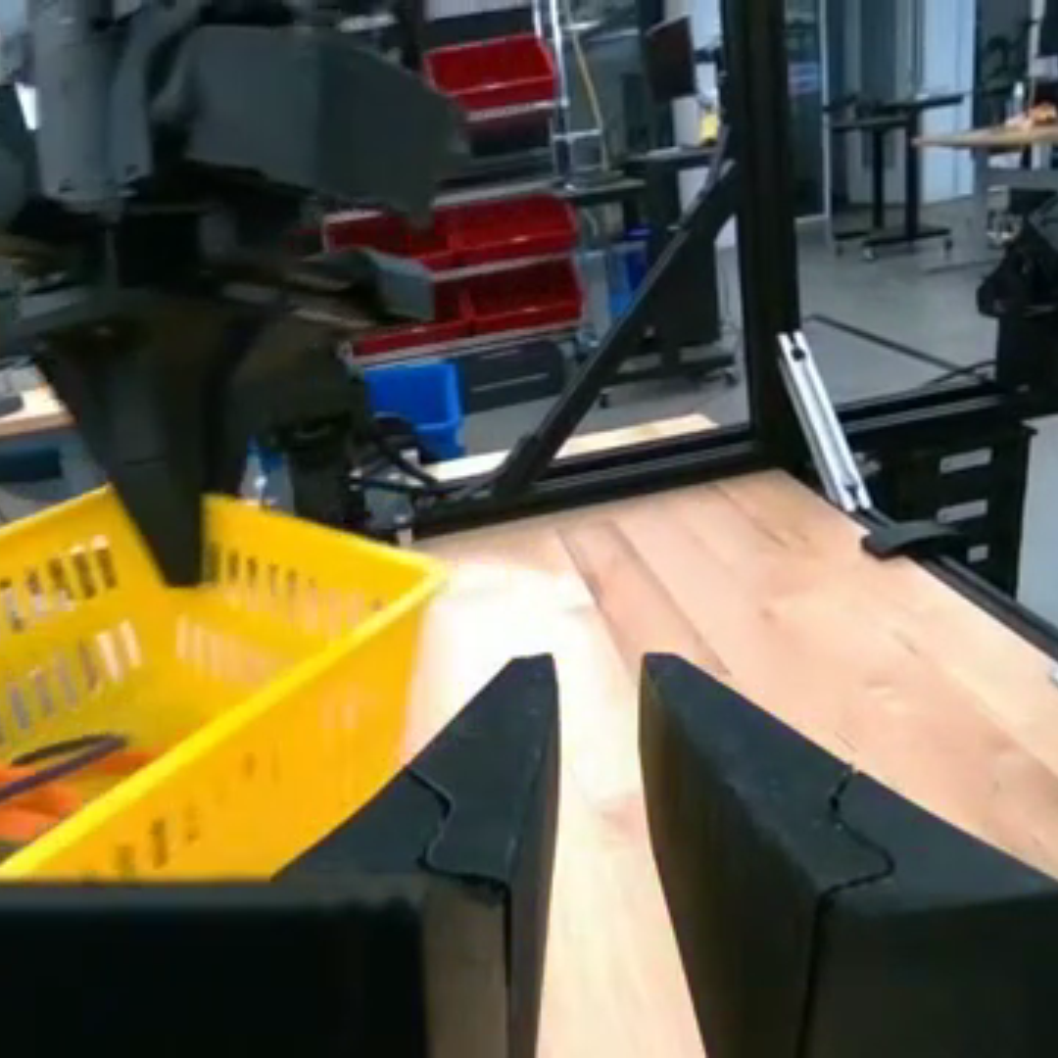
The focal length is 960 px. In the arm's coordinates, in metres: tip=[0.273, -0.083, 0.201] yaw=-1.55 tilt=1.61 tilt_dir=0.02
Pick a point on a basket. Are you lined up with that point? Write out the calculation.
Basket: pixel (19, 645)
Where the gripper would land if lowered vertically: below the image
Gap right in the image ≈ -0.143 m
Gap up in the image ≈ 0.121 m
Image right, in the arm's axes = (cos(yaw), sin(yaw)) = (cos(-1.55), sin(-1.55)) = (0.021, -1.000)
Image up, in the arm's axes = (-sin(yaw), cos(yaw)) = (1.000, 0.021)
Move = gap right × image right + gap up × image up = -0.143 × (0.021, -1.000) + 0.121 × (1.000, 0.021) = (0.118, 0.146) m
Goal = tip + move = (0.273, -0.083) + (0.118, 0.146) = (0.391, 0.063) m
Length of the move = √(0.118² + 0.146²) = 0.188 m
Lined up (within 0.02 m)? 0.188 ≥ 0.02, so no
